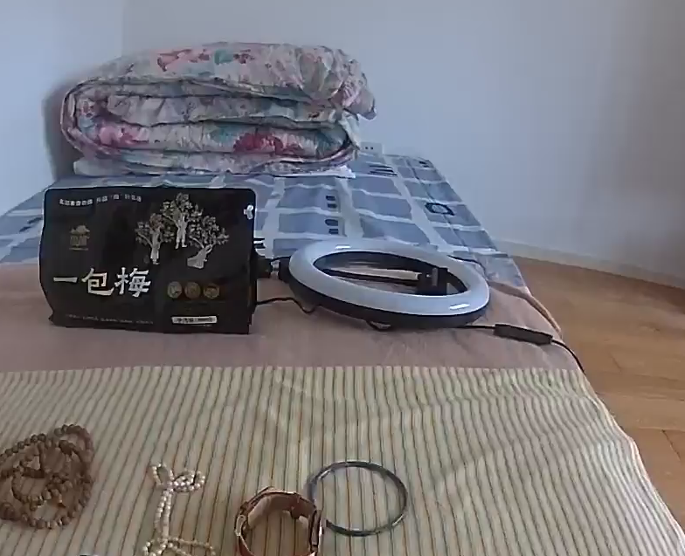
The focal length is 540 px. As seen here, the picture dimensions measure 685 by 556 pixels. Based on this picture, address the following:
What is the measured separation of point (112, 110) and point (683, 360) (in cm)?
167.3

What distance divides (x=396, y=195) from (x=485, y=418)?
849 mm

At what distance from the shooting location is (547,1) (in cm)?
154.6

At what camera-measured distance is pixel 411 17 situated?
158.1 cm

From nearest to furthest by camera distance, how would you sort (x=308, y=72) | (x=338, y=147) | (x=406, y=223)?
(x=406, y=223), (x=308, y=72), (x=338, y=147)

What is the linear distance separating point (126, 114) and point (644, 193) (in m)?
1.74

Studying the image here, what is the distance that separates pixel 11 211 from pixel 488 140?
1.43 meters

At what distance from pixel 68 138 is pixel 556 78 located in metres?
1.48

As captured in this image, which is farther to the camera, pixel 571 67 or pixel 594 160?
pixel 594 160

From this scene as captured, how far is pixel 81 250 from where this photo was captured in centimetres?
53.0

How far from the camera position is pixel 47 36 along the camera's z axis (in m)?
1.10

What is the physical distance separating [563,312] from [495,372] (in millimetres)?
1127

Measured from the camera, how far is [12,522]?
0.29 metres

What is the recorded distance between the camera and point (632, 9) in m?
1.53

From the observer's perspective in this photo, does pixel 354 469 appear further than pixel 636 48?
No

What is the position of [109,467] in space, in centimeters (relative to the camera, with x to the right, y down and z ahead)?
(-17.5, 13.4, 35.7)

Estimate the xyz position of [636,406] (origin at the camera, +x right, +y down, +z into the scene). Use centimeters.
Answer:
(69.5, 26.8, 110.8)

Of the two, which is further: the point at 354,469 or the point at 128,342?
the point at 128,342

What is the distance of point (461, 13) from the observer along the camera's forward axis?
157.4 centimetres

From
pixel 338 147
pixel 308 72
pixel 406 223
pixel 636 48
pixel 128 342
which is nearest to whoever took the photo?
pixel 128 342

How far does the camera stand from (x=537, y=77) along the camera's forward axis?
1652mm

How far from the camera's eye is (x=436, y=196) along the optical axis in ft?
4.16

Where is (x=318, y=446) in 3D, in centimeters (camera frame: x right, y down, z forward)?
(-1.9, 12.9, 39.9)
